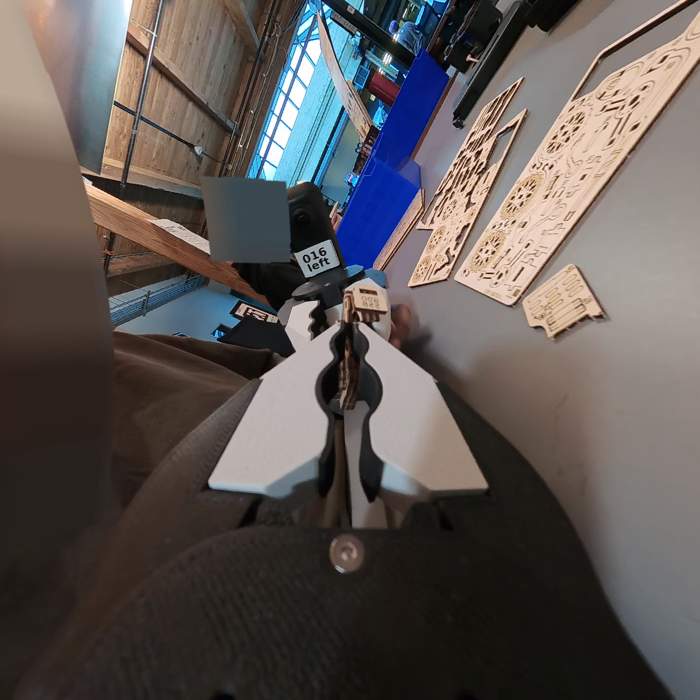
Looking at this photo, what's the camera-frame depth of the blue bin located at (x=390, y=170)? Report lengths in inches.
It's about 19.5in away.
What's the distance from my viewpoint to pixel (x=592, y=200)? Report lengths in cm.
Roughly 14.7cm from the viewpoint.
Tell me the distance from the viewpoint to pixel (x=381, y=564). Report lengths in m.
The depth is 0.049m.
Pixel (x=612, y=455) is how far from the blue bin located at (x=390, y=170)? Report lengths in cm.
~52.4cm
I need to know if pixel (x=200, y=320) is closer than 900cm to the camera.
Yes
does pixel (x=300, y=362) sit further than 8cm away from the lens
Yes
